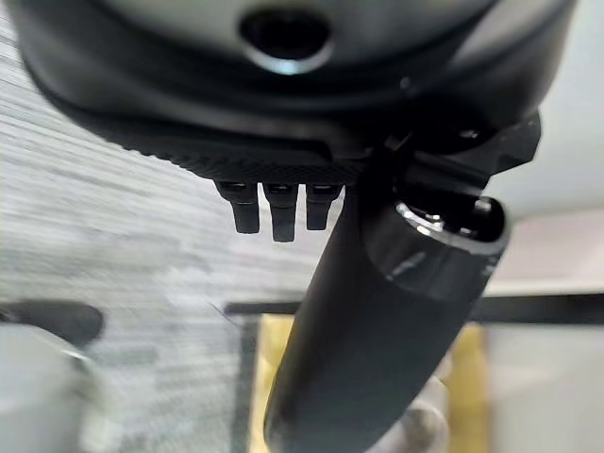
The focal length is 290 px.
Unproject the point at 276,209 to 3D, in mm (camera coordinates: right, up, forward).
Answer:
(-21, 15, 149)

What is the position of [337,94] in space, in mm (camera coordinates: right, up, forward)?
(4, 24, 47)

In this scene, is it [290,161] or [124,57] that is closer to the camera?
[124,57]

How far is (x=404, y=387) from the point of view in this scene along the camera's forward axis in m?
0.07

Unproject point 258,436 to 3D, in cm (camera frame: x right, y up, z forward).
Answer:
(-10.1, -35.0, 50.6)

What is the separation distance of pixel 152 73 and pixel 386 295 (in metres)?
0.06

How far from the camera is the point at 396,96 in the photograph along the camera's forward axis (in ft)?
0.16

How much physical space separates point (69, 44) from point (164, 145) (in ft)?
0.07

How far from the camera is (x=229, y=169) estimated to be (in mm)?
71

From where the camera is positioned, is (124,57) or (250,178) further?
(250,178)

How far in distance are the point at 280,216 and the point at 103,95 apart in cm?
11.1

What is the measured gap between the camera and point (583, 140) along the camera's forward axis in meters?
0.40

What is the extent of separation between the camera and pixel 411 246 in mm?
54

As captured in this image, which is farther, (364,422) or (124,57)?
(364,422)

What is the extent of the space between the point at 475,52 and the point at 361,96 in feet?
0.06

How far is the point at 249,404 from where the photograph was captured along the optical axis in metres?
0.55

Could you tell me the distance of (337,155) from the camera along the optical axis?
6.1 centimetres

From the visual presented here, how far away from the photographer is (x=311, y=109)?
49 millimetres

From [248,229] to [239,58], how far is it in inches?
5.77

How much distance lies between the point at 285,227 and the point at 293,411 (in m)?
0.11

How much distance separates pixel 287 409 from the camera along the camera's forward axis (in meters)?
0.08
